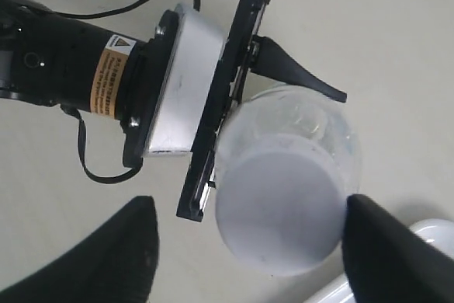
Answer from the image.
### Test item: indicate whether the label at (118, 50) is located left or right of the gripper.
left

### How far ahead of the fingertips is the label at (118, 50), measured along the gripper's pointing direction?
140 mm

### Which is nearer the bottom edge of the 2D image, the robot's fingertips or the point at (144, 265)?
the point at (144, 265)

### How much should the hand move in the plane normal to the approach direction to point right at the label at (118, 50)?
left 81 mm, up 28 mm

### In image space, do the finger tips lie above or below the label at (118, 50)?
below

